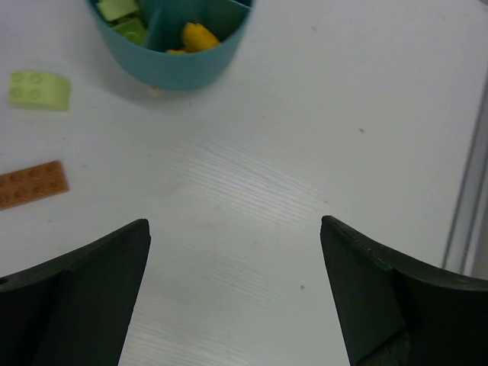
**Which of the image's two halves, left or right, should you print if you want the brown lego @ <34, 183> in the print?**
left

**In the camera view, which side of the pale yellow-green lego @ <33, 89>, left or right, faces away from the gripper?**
left

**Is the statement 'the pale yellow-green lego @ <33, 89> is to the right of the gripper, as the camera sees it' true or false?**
false

